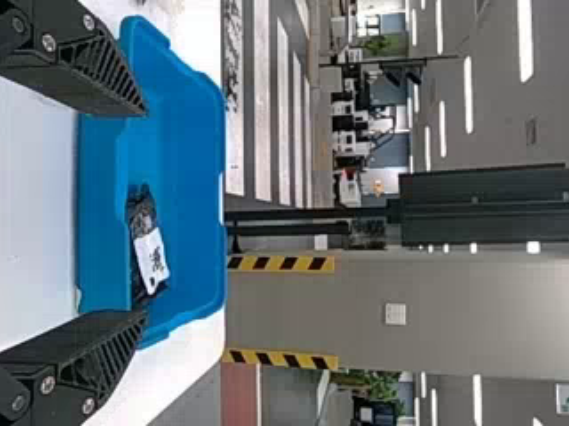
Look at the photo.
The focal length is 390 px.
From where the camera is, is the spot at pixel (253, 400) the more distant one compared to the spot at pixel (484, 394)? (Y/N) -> N
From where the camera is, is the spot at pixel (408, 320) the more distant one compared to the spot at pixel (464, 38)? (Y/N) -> N
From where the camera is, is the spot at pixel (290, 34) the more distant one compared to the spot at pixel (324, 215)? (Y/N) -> Y
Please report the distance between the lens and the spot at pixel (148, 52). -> 0.42 m
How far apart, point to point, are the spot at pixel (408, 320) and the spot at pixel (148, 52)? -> 2.31 m
